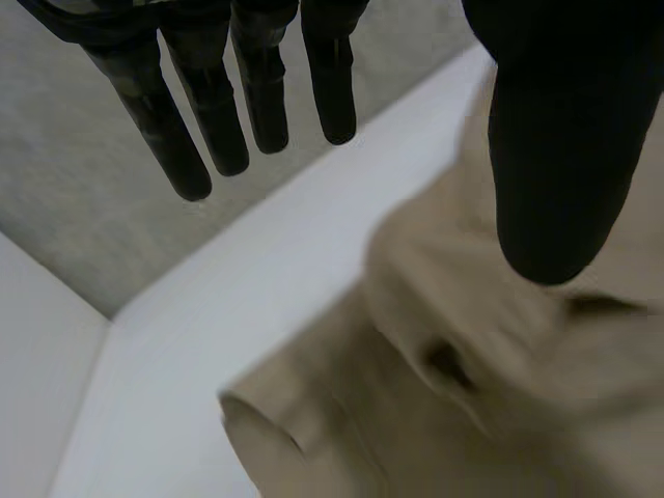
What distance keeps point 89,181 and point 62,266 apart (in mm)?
150

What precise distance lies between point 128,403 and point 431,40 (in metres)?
0.71

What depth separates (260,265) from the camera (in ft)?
1.67

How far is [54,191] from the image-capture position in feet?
2.01

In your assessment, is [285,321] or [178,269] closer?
[285,321]

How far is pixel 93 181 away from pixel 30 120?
0.11 m

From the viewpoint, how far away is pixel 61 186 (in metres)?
0.61

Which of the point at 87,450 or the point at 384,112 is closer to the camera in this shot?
the point at 87,450

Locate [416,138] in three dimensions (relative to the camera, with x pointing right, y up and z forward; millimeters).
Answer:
(112, 153, 546)

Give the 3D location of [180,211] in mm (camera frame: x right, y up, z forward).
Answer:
(-255, 69, 678)

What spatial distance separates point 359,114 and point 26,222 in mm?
558

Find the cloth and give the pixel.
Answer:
[467, 374]

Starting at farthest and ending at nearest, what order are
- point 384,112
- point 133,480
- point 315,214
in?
point 384,112 → point 315,214 → point 133,480

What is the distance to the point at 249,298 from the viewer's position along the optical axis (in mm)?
457

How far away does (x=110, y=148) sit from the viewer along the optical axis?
614mm

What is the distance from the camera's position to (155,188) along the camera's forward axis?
654mm

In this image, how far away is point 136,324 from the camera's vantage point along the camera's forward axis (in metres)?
0.60

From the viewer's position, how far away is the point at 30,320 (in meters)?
0.55
